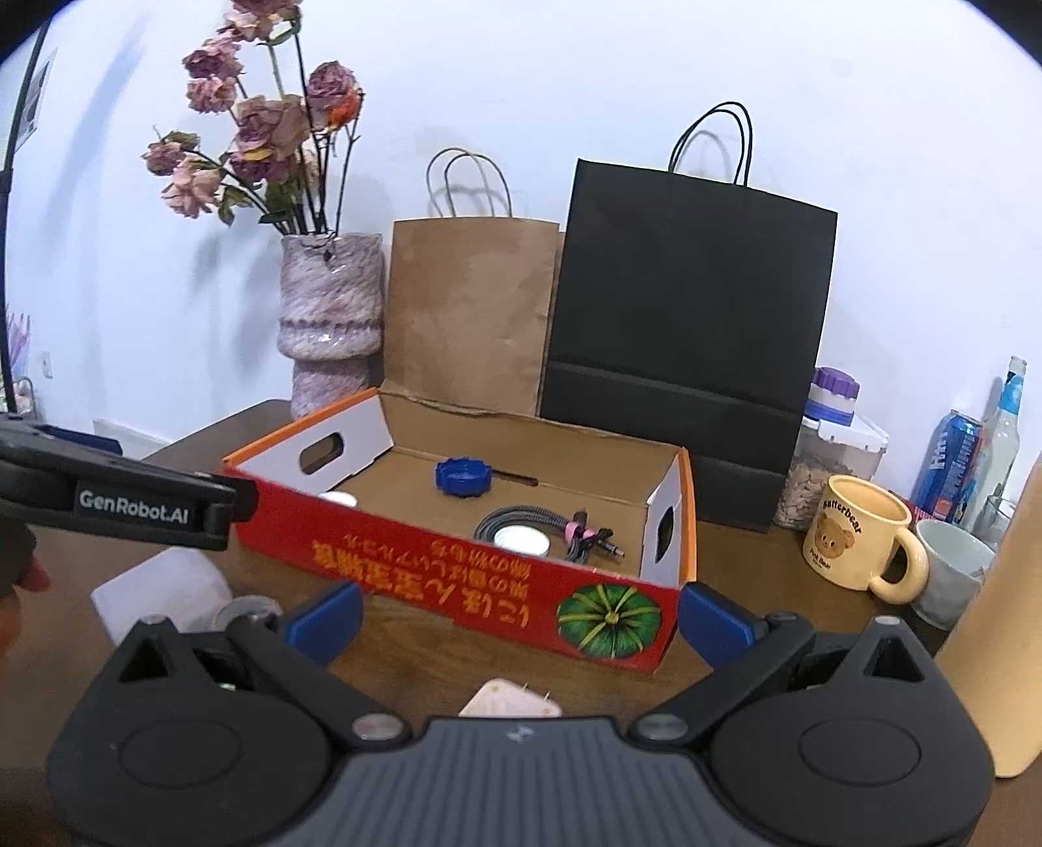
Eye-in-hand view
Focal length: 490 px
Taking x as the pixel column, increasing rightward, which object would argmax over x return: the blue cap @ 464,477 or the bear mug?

the bear mug

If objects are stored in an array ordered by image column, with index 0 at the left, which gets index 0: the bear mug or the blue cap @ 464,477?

the blue cap

